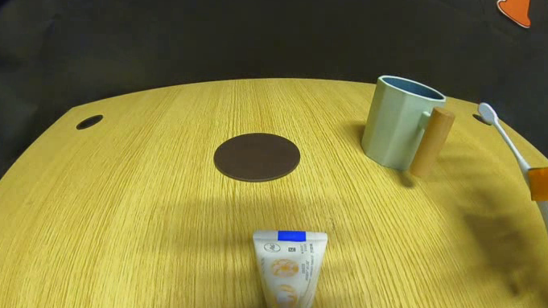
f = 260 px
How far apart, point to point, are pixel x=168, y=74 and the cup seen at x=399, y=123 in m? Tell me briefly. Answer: Straight line: 0.462 meters.
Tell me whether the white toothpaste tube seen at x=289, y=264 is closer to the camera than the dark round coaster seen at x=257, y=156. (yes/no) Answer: Yes.
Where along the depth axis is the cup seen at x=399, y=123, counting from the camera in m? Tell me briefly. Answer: Maybe 0.235 meters.
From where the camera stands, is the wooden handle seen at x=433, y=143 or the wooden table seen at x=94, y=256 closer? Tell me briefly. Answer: The wooden table.
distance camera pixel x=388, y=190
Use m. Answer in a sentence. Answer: I'd estimate 0.240 meters.
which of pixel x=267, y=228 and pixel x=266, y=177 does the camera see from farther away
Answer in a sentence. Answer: That would be pixel x=266, y=177.
